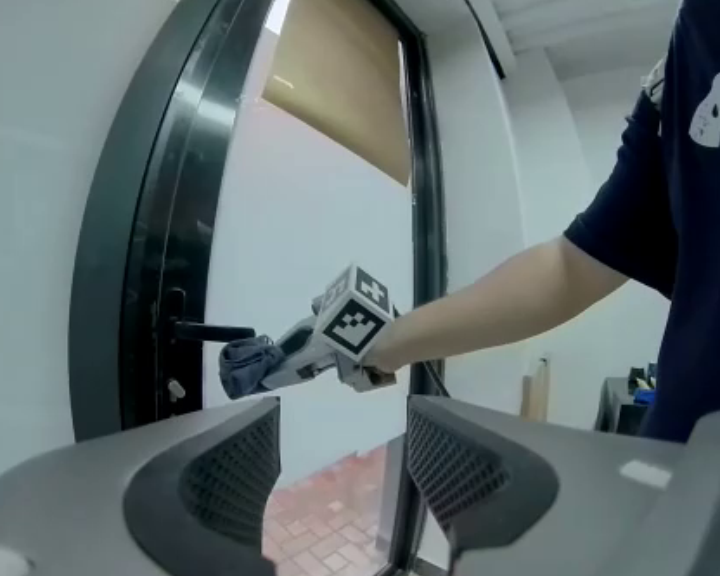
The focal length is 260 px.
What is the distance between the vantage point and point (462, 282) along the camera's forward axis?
0.869 metres

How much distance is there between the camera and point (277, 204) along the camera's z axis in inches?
19.24

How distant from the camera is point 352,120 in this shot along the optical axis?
0.639m

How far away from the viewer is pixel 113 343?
0.234 metres

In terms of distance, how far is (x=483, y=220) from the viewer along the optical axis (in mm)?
856

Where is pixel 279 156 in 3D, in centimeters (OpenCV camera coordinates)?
(-16.4, -27.4, 48.9)

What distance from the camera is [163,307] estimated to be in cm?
30.3

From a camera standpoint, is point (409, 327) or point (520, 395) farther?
point (520, 395)

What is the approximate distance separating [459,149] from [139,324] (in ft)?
3.605

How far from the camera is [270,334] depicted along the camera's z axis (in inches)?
18.67

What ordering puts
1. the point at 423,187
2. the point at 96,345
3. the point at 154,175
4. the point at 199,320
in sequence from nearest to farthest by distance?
the point at 96,345
the point at 154,175
the point at 199,320
the point at 423,187

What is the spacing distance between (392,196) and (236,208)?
1.636 ft

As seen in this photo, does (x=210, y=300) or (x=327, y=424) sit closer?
(x=210, y=300)

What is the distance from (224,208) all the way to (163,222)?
4.85 inches

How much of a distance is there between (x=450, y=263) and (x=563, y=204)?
759 millimetres

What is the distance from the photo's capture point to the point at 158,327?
0.294m

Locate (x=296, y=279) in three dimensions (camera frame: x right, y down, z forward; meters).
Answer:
(-0.129, -0.018, 0.522)

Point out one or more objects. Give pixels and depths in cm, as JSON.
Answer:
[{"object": "cloth", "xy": [244, 362], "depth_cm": 30.8}, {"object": "handle", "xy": [208, 332], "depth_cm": 32.5}]
